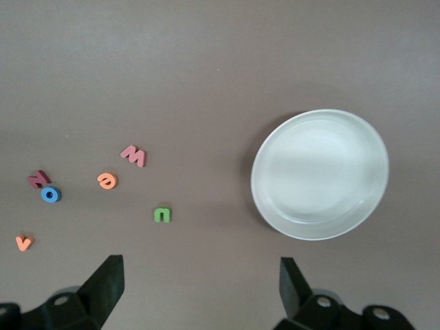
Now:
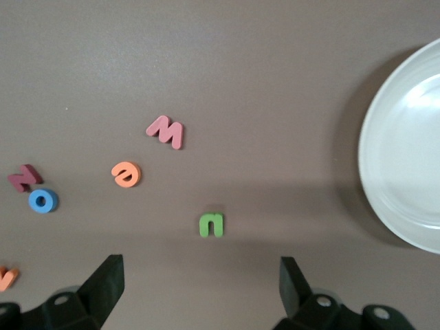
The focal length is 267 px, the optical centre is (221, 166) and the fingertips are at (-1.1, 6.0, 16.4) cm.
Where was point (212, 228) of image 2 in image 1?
[162, 216]
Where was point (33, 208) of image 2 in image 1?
[44, 199]
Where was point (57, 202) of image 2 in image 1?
[60, 196]
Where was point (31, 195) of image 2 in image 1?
[43, 191]
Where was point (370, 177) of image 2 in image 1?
[259, 189]
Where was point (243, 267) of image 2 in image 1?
[183, 241]
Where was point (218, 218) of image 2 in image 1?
[166, 211]
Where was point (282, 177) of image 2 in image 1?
[209, 187]
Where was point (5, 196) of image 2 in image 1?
[24, 190]
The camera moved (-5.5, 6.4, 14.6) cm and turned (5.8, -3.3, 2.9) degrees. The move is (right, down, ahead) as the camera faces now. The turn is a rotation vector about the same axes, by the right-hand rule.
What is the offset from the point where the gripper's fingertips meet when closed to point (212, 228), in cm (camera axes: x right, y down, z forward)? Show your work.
Same point in image 1: (162, 216)
Lens distortion: small
Without the rotation = (162, 216) rotated by (-5.8, 3.3, -2.9) degrees = (180, 247)
Parallax in x = 180 - 212 = -32 px
Pixels from centre = 180 - 221 = -41 px
Depth = (focal length * move right - pixels from centre * move ahead) / parallax = (267 * (-5.5) - (-41) * 14.6) / (-32) = (-1468.5 - (-598.6)) / (-32) = -869.9 / (-32) = 27.2 cm
Right of the camera = (x - centre x) * depth / focal length = (212 - 221) * 27.2 / 267 = -0.9 cm
Down from the camera = (y - centre y) * depth / focal length = (228 - 166) * 27.2 / 267 = 6.3 cm
Offset = (right, down, depth) - fingertips = (-0.9, 6.3, 27.2) - (-1.1, 6.0, 16.4) = (0.2, 0.3, 10.8) cm
Between the fingers? no
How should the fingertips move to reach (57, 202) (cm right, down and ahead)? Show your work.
Same point in image 1: (60, 196)
Lens distortion: small
Without the rotation = (60, 196) rotated by (-5.8, 3.3, -2.9) degrees = (80, 230)
Parallax in y = 230 - 202 = 28 px
Pixels from centre = 230 - 166 = 64 px
Depth = (focal length * move down - pixels from centre * move ahead) / parallax = (267 * 6.4 - 64 * 14.6) / 28 = (1708.8 - 934.4) / 28 = 774.4 / 28 = 27.7 cm
Right of the camera ≈ -17.2 cm
Down from the camera ≈ 3.8 cm
Offset = (right, down, depth) - fingertips = (-17.2, 3.8, 27.7) - (-1.1, 6.0, 16.4) = (-16.1, -2.2, 11.3) cm
Between the fingers? no
